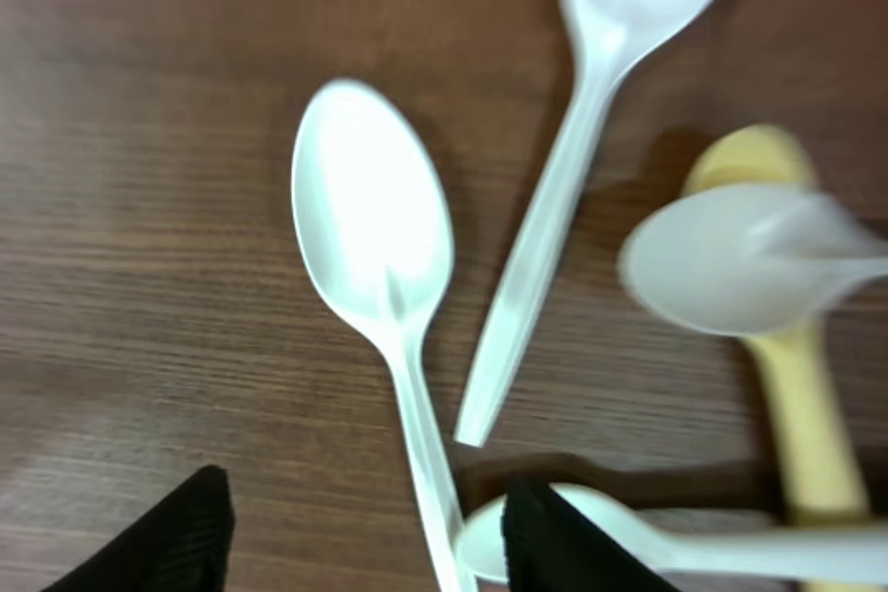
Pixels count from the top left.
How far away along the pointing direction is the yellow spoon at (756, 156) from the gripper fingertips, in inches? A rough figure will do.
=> 2 in.
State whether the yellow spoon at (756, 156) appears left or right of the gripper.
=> It's right for the yellow spoon at (756, 156).
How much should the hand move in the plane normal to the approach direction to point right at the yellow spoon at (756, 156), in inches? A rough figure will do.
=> Shift 4 in to the right and 2 in up.
